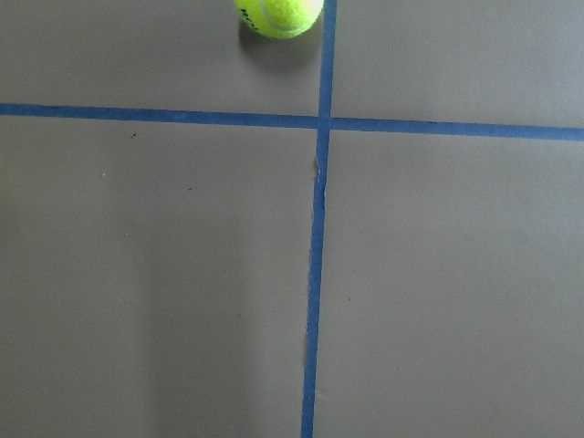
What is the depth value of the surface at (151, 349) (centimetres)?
36.4 cm, roughly.
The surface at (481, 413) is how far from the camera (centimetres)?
I'd say 35.9 cm.
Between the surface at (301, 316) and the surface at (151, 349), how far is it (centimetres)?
Roughly 13.3 cm in a straight line.
